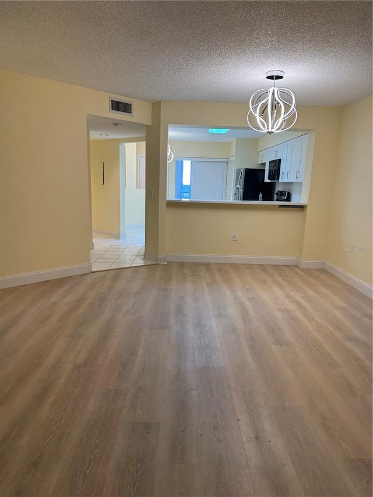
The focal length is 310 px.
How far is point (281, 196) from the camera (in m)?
5.83
